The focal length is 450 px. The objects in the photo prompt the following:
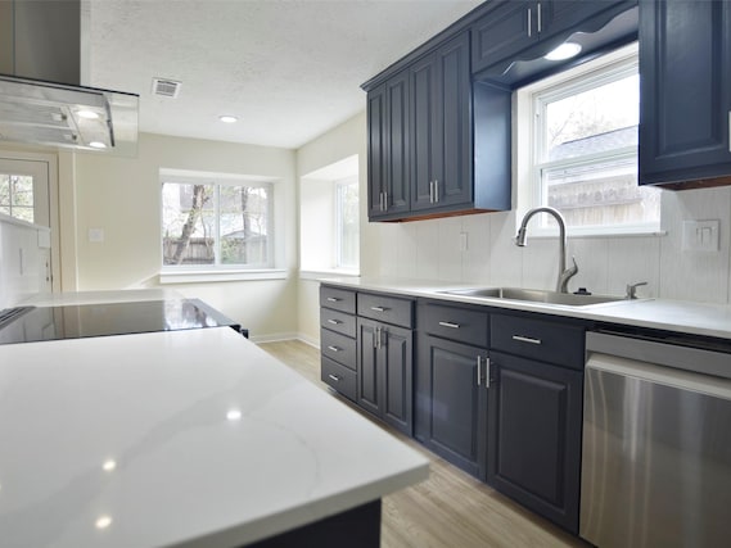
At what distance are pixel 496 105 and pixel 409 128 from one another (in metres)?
0.58

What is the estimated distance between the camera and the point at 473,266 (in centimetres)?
276

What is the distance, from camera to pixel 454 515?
1821 mm

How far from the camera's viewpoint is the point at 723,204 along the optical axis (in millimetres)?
1652

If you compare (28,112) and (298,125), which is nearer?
(28,112)

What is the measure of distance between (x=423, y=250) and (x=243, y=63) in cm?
173

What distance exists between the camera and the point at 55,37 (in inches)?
63.2

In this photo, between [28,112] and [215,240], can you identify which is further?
[215,240]

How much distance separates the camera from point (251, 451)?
487 millimetres

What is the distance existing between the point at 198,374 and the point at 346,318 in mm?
2261

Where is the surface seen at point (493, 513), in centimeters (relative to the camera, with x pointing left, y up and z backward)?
(-52, -98, -182)

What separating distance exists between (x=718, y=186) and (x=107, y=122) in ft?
7.39

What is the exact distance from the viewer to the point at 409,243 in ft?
11.1

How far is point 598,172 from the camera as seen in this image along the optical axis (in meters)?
2.22

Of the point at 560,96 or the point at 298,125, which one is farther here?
the point at 298,125

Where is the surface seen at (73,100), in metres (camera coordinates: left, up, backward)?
(0.88, 0.52, -1.36)

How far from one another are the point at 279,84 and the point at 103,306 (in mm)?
2149

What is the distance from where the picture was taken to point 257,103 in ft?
12.1

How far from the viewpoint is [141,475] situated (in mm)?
437

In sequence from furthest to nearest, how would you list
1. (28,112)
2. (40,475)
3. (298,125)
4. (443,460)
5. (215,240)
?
1. (215,240)
2. (298,125)
3. (443,460)
4. (28,112)
5. (40,475)

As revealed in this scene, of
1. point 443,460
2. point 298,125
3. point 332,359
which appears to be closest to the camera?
point 443,460

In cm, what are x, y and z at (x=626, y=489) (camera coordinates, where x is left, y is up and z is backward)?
(-83, -68, -142)

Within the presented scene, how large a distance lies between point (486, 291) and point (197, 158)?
3.64 meters
